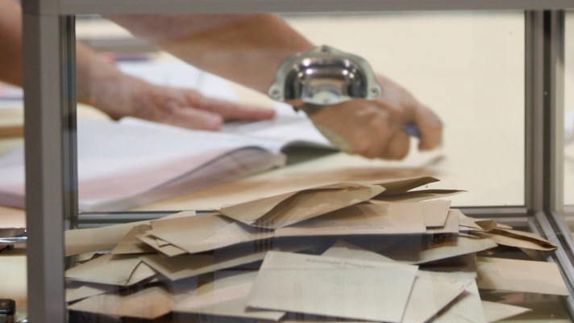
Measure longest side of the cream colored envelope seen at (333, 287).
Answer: 5.1 inches
